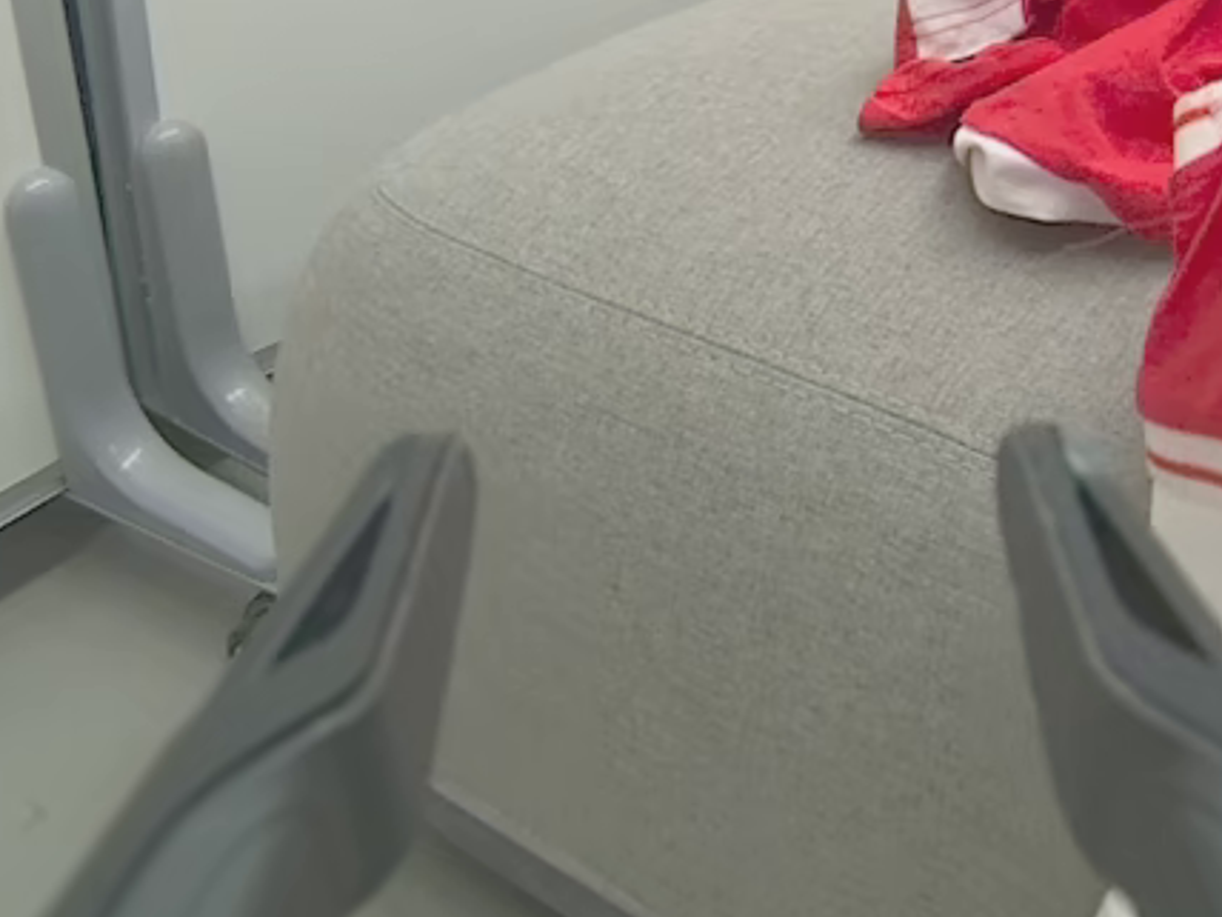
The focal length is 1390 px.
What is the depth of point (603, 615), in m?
0.433
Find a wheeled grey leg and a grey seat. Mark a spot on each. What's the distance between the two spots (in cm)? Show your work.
Wheeled grey leg: pixel (138, 478), depth ~ 74.9 cm
Grey seat: pixel (658, 287), depth ~ 42.5 cm
Gap across the image ~ 32.1 cm
Depth gap = 74.9 - 42.5 = 32.4 cm
Distance = sqrt(gap across the image**2 + depth gap**2) = sqrt(32.1**2 + 32.4**2) = 45.6 cm
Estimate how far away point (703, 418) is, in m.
0.403
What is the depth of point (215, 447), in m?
0.810
